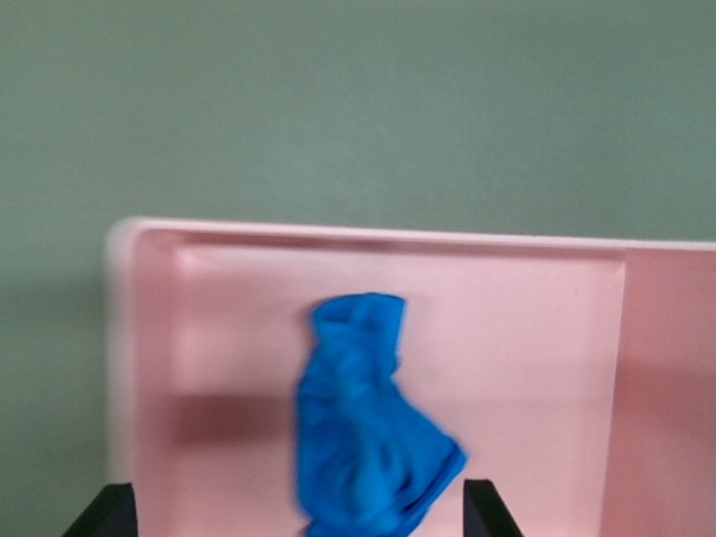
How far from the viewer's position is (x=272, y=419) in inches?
13.95

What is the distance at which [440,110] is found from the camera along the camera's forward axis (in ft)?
1.146

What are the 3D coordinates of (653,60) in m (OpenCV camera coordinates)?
(0.189, -0.133, 0.364)

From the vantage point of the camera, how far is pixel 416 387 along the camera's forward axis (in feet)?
1.191

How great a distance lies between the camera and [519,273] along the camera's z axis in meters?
0.365

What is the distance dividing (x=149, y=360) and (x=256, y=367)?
7.7cm

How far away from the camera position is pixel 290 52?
33.5 centimetres

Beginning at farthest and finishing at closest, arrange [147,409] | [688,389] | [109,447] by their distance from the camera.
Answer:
1. [109,447]
2. [688,389]
3. [147,409]

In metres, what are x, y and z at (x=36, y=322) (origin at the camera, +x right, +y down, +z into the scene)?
(-0.198, 0.033, 0.329)

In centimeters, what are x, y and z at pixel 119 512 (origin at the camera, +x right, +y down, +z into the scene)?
(-6.0, 6.1, 13.3)

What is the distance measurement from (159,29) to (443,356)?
26.6cm

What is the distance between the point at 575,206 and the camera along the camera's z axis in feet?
1.199

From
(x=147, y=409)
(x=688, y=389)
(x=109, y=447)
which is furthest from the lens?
(x=109, y=447)

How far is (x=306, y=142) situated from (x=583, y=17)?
191 mm

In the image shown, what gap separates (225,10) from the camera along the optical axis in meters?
0.328

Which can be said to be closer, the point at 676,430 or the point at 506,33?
the point at 676,430

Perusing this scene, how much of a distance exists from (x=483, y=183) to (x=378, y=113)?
0.263ft

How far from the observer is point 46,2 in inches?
12.41

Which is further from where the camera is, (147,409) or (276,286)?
(276,286)

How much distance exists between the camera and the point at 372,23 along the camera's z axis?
0.339 metres

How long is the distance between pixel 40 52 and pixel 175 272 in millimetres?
148

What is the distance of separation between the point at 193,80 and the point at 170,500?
0.261 meters
